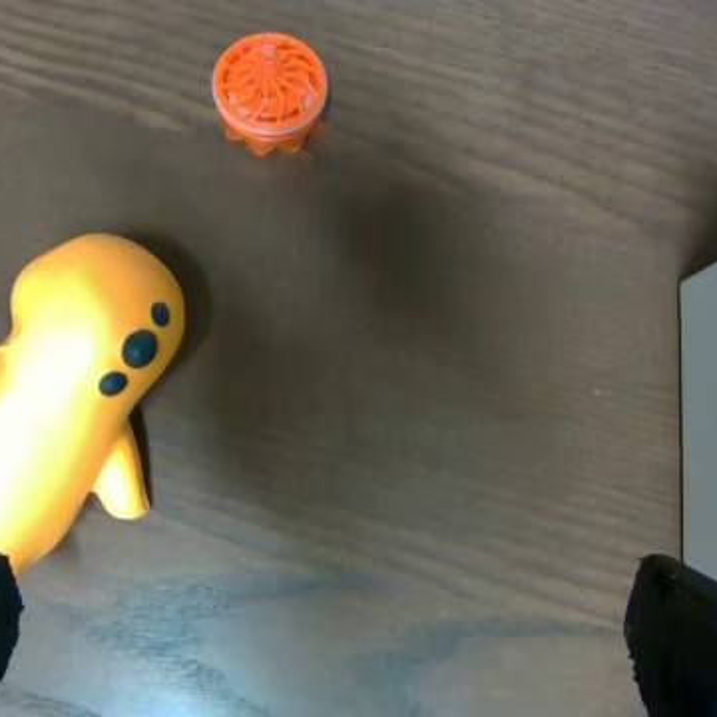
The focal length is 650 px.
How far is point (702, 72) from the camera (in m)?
0.333
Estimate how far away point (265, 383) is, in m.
0.282
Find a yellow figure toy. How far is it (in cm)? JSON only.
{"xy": [22, 441], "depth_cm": 21.2}
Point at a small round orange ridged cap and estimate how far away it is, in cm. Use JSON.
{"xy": [271, 72], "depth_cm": 28.8}
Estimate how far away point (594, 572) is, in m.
0.272
